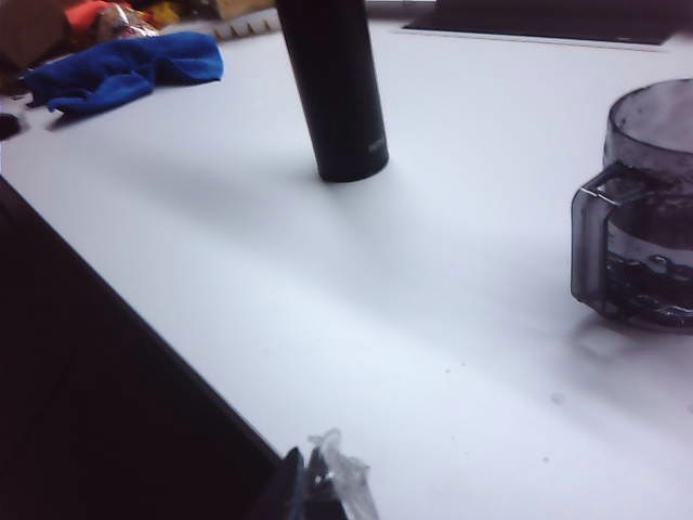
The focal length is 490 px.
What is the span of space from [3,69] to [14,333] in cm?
92.1

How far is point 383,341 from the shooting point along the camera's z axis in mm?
269

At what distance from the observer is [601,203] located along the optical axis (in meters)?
0.20

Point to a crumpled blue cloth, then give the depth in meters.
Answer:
(125, 69), 0.778 meters

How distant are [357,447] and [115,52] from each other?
0.79m

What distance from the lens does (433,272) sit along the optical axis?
0.30 metres

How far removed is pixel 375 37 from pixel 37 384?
1.23 meters

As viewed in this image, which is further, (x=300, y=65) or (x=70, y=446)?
(x=70, y=446)

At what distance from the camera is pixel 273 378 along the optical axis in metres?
0.26

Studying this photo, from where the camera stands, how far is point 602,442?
20.4 centimetres

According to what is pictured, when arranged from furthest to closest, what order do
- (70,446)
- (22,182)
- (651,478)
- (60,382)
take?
(60,382), (70,446), (22,182), (651,478)

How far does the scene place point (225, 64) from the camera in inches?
30.57

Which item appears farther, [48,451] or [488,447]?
[48,451]

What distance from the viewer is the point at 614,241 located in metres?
0.23

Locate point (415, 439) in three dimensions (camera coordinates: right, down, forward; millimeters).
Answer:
(28, 81, 221)

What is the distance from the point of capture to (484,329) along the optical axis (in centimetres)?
26.2

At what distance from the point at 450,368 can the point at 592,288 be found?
78 millimetres

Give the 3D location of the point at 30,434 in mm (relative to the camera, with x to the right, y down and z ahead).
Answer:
(-771, 423, 1180)
